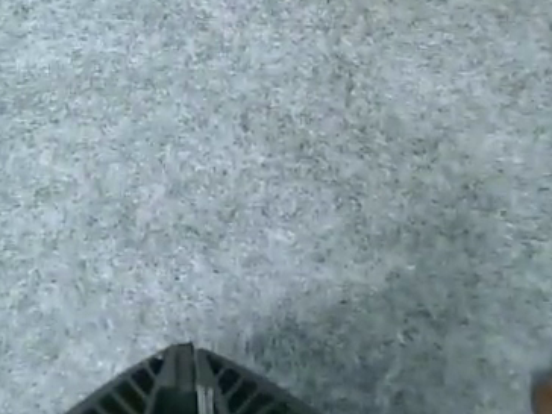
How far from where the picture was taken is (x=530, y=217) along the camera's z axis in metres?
0.189

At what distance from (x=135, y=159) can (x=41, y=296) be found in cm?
4.5

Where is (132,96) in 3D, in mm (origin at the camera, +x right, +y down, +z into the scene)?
(-41, -32, 197)

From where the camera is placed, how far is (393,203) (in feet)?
0.615

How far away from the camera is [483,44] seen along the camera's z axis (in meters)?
0.211

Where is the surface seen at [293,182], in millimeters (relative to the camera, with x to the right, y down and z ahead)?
(5, -7, 189)

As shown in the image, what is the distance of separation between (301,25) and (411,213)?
6.8cm

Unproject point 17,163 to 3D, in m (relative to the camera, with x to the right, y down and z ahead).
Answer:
(-0.071, -0.012, 0.185)

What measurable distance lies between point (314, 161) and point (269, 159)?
0.013 m

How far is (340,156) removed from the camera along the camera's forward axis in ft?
0.633

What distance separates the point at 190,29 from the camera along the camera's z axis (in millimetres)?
209

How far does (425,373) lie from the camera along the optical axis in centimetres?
16.9

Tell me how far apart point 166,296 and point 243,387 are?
0.061 m

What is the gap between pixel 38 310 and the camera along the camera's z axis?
169 mm

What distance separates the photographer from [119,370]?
16.4 cm

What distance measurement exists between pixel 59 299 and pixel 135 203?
0.106ft

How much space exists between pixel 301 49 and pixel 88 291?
95mm

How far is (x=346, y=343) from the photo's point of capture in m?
0.171
